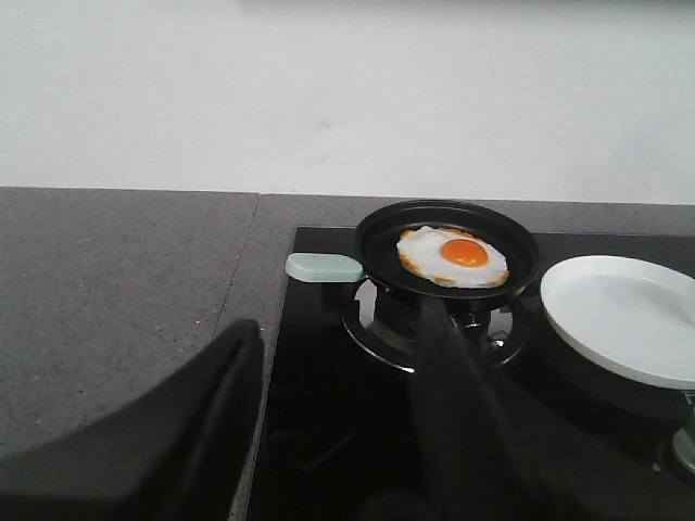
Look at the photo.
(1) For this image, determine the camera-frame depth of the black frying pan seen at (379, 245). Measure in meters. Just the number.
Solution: 0.505
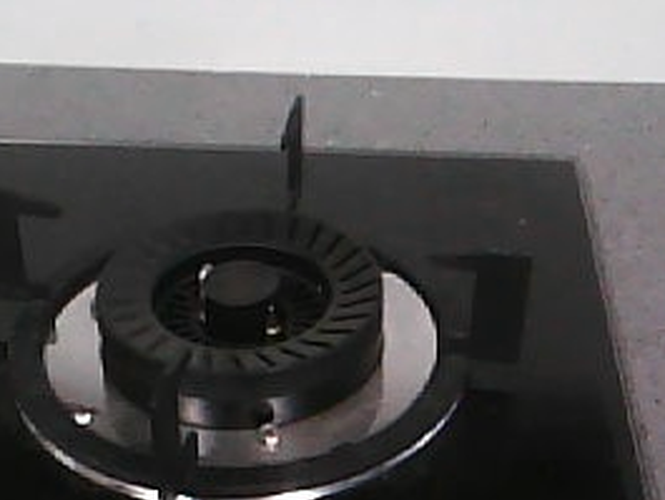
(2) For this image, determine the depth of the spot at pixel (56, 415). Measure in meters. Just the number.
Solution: 0.441
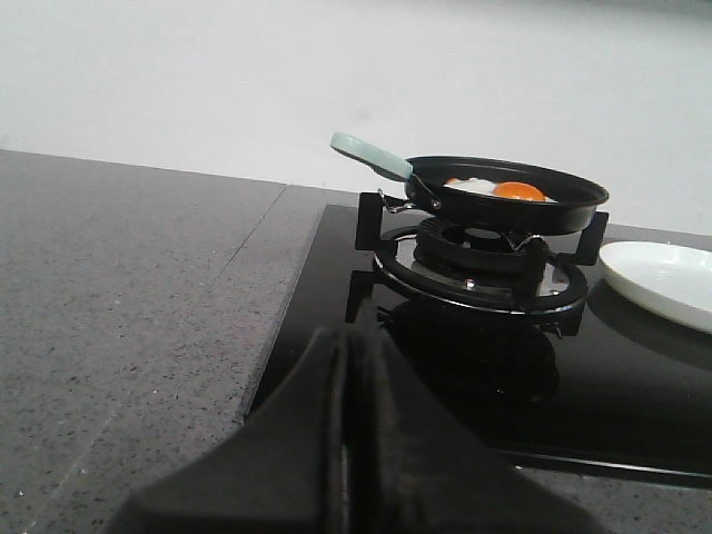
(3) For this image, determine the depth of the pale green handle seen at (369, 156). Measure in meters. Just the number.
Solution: 0.361
